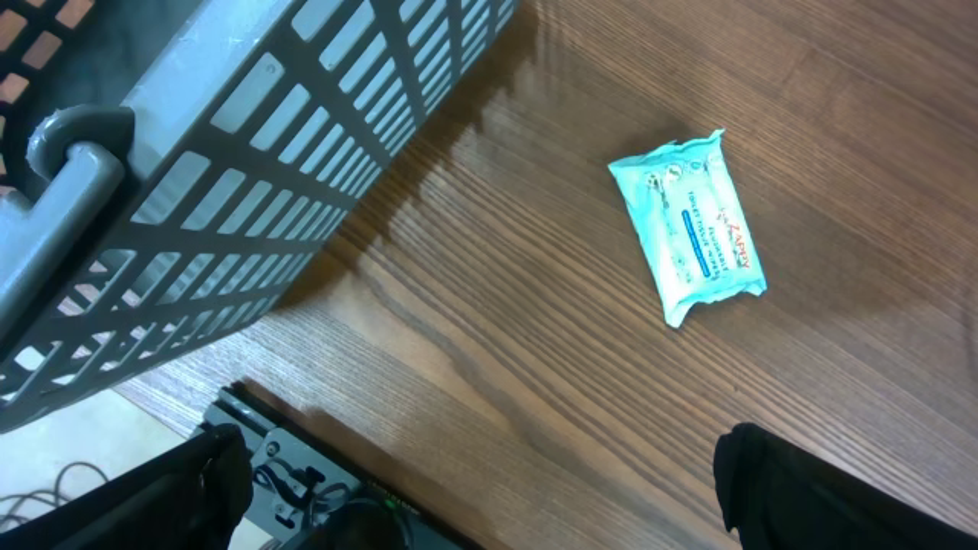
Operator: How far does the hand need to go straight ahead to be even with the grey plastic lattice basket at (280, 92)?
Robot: 9.5 centimetres more.
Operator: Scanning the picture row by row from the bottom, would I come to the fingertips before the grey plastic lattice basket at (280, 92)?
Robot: Yes.
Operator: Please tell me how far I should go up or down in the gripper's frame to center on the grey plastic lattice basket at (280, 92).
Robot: It's 5.6 centimetres up in the gripper's frame.
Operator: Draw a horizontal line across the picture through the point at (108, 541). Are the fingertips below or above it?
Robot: The fingertips appear above the point at (108, 541) in the picture.
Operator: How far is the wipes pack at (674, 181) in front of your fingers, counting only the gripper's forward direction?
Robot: The wipes pack at (674, 181) is 26.9 centimetres ahead.
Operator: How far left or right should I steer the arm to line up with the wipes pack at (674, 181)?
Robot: Should be 12.8 centimetres right.
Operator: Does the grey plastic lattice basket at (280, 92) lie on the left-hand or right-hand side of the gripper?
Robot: Should be left.
